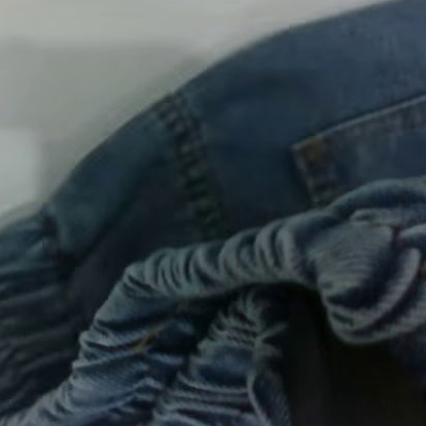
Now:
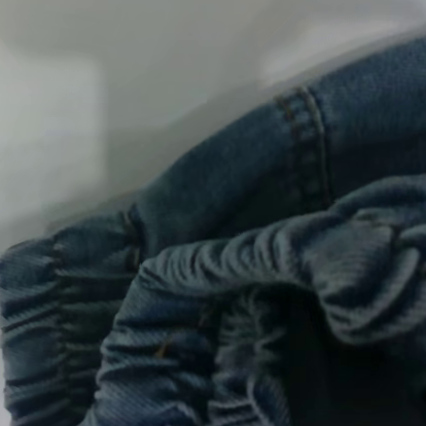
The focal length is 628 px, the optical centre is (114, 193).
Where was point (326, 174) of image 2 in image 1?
[203, 174]
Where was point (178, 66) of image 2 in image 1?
[89, 80]
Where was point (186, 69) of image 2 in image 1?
[96, 83]
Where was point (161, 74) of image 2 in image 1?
[74, 86]
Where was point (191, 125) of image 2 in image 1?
[98, 130]
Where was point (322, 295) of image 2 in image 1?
on the gripper
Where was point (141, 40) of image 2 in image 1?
[59, 56]
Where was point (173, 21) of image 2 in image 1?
[87, 43]
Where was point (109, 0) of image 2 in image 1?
[35, 21]
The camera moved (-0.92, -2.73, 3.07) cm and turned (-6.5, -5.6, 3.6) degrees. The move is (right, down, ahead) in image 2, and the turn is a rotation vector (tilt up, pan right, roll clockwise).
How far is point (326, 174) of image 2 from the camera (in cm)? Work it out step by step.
Same point in image 1: (203, 174)
Lens distortion: small
With the camera's turn undone = (203, 174) rotated by (6.5, 5.6, -3.6) degrees = (264, 93)
Disparity in y = 93 - 174 = -81 px
Pixels from centre = 93 - 193 = -100 px
Depth = (focal length × move down - pixels from centre × move ahead) / disparity = (628 × (-2.73) - (-100) × 3.07) / (-81) = (-1714.44 - (-307)) / (-81) = -1407.44 / (-81) = 17.4 cm
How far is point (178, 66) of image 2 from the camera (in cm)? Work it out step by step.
Same point in image 1: (89, 80)
Lens distortion: small
With the camera's turn undone = (89, 80) rotated by (6.5, 5.6, -3.6) degrees = (141, 4)
Disparity in y = 4 - 66 = -62 px
Pixels from centre = 4 - 193 = -189 px
Depth = (focal length × move down - pixels from centre × move ahead) / disparity = (628 × (-2.73) - (-189) × 3.07) / (-62) = (-1714.44 - (-580.23)) / (-62) = -1134.21 / (-62) = 18.3 cm
